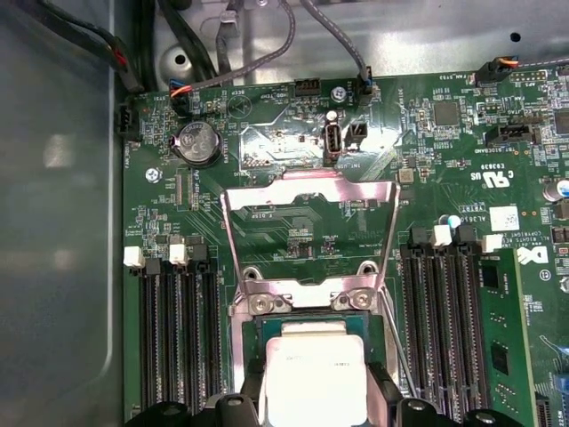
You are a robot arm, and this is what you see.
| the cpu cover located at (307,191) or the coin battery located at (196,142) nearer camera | the cpu cover |
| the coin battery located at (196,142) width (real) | 0.8 inches |
